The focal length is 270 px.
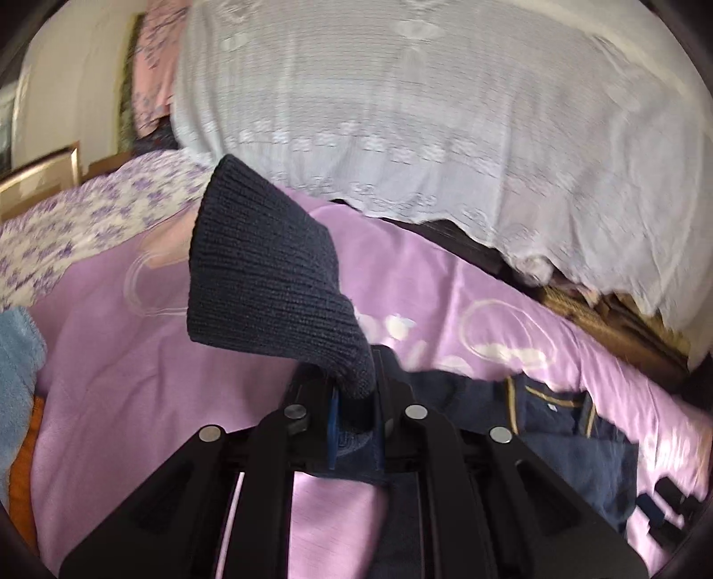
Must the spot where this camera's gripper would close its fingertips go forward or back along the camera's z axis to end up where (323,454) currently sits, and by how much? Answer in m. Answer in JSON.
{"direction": "back", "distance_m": 0.066}

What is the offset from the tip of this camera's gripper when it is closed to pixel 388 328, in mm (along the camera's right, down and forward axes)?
(40, 7, 179)

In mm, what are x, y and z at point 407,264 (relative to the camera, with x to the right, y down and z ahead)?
(81, -42, 407)

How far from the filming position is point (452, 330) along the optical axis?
1.078 ft

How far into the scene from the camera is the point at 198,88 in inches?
20.52

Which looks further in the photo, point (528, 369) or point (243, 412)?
point (528, 369)

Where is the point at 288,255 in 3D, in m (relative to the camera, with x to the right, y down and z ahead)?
(-0.019, -0.011, 0.078)

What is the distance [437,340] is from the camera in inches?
12.33

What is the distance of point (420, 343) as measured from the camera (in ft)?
1.011

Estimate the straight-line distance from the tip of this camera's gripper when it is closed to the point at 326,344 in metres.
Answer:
0.052

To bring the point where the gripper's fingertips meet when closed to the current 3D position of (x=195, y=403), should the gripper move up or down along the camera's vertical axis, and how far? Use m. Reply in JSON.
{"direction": "down", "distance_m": 0.054}

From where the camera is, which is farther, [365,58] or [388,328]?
[365,58]

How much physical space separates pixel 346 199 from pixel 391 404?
21.64 inches

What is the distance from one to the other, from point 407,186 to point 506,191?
0.667 feet

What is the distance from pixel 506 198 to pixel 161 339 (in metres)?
0.582

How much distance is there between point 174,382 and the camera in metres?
0.184

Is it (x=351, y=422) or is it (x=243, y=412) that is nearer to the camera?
(x=351, y=422)

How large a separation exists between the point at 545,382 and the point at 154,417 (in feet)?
1.398

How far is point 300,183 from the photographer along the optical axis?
0.592 metres

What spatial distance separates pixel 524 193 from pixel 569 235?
0.125m

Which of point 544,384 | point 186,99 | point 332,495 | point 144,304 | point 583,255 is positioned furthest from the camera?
point 186,99

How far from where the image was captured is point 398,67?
393 millimetres

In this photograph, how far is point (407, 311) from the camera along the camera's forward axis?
1.112 feet

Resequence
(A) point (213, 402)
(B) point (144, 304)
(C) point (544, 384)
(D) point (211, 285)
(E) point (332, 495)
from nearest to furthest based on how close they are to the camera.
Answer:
(D) point (211, 285) < (E) point (332, 495) < (A) point (213, 402) < (B) point (144, 304) < (C) point (544, 384)

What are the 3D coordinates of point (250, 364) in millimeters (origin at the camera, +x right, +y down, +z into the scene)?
(-91, 63, 223)

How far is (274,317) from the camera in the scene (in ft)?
0.245

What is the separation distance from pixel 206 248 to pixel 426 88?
0.535 m
